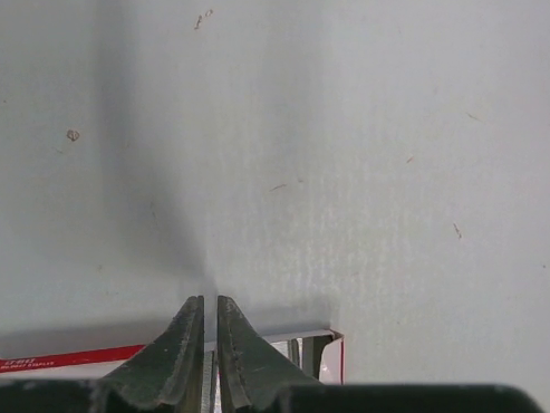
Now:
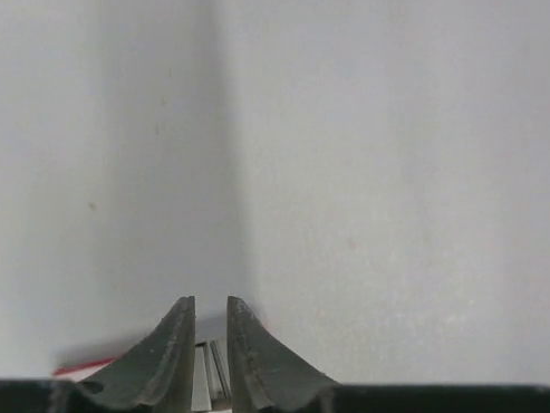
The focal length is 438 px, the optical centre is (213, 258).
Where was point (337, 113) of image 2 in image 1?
[475, 43]
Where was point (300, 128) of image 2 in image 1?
[421, 58]
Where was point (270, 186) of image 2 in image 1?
[365, 140]
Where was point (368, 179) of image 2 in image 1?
[497, 146]
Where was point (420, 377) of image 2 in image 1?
hidden
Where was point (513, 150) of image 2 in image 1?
out of view
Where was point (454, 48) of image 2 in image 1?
out of view
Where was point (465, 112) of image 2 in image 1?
out of view
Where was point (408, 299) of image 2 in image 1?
[513, 310]
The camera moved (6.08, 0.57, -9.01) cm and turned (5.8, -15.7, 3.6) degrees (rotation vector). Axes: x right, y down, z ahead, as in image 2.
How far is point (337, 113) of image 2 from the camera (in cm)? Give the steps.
Same point in image 1: (475, 43)
Lens distortion: small
Corrected for the turn = (475, 43) rotated by (-5.8, 15.7, -3.6) degrees = (637, 31)
Parallax in x = 637 − 337 = 300 px
Pixels from centre = 637 − 213 = 424 px
Depth = (focal length × move right − pixels from centre × move ahead) / parallax = (438 × 6.08 − 424 × (-9.01)) / 300 = (2663.04 − (-3820.24)) / 300 = 6483.28 / 300 = 21.6 cm
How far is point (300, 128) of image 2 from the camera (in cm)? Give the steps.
Same point in image 1: (421, 58)
Lens distortion: small
Corrected for the turn = (421, 58) rotated by (-5.8, 15.7, -3.6) degrees = (565, 60)
Parallax in x = 565 − 300 = 265 px
Pixels from centre = 565 − 213 = 352 px
Depth = (focal length × move right − pixels from centre × move ahead) / parallax = (438 × 6.08 − 352 × (-9.01)) / 265 = (2663.04 − (-3171.52)) / 265 = 5834.56 / 265 = 22.0 cm
